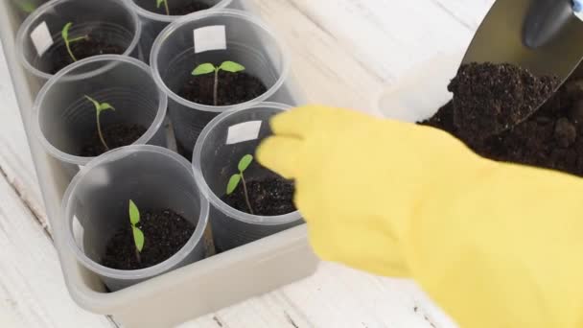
**Check if the clear plastic cup at pixel [225, 164] is closer to camera than the cup rim at pixel [136, 271]. Write 1 for yes and 0 for no.**
0

**Next: pixel [317, 226] or the white plastic label tag at pixel [244, 132], which is closer to the camera?**
pixel [317, 226]

**Compare the depth of pixel [528, 258] and pixel [281, 91]. Which is farther?**
pixel [281, 91]

